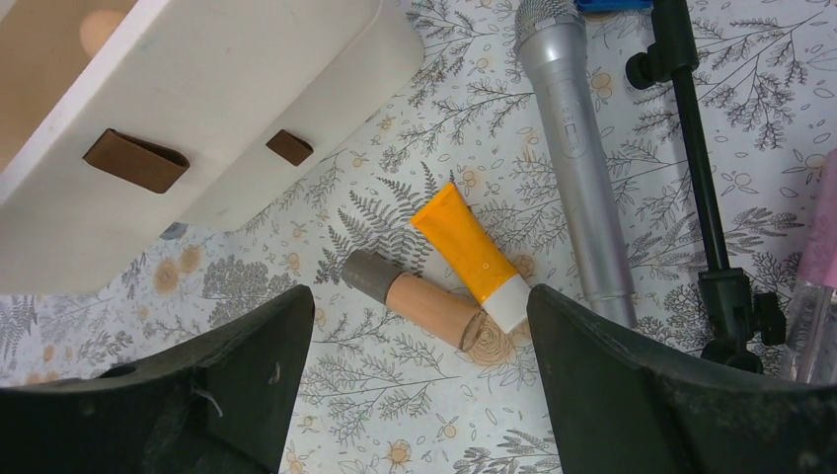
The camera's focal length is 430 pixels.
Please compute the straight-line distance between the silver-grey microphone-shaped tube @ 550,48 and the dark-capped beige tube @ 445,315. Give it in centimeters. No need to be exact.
19
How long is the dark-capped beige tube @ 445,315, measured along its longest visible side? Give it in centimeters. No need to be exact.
12
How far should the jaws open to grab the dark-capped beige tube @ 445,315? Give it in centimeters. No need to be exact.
3
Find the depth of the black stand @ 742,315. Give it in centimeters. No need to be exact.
22
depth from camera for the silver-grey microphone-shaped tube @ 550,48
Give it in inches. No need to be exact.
11
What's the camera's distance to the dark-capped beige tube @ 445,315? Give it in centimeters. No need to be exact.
30
